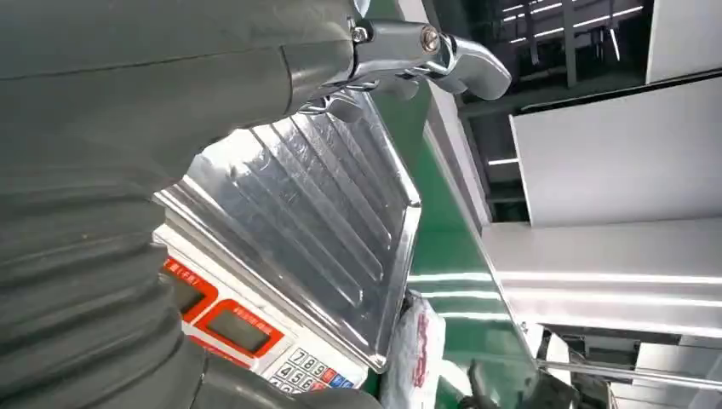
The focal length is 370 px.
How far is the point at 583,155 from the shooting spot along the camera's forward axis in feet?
7.498

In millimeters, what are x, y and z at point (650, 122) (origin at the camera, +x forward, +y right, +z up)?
(2041, 1600, 474)

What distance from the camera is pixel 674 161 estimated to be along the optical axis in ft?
6.899

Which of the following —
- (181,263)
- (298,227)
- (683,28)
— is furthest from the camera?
(683,28)

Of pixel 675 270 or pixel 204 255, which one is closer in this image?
pixel 204 255

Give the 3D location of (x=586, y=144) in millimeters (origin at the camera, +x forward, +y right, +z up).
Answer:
(2243, 1355, 382)

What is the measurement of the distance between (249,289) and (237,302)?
0.011m

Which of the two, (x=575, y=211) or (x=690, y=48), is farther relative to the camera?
(x=575, y=211)

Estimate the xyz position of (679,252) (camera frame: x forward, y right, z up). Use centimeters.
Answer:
(217.0, 188.1, -28.1)

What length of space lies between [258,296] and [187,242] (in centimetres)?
6.1

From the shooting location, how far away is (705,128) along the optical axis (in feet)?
6.412

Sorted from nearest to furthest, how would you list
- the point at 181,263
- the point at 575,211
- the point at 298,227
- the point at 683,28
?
the point at 181,263 < the point at 298,227 < the point at 683,28 < the point at 575,211

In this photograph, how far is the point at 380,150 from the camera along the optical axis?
0.387 m

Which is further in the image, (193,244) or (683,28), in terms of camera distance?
(683,28)

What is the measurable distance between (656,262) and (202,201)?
2.740 meters

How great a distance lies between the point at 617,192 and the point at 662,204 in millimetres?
263

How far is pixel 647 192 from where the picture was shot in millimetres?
2263

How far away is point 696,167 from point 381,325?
258.1cm

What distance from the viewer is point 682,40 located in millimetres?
1796

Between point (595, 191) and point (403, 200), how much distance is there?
2.453 meters

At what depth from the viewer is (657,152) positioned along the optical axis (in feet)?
6.932

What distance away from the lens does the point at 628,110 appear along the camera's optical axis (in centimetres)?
204.5

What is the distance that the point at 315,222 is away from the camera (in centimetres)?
28.4
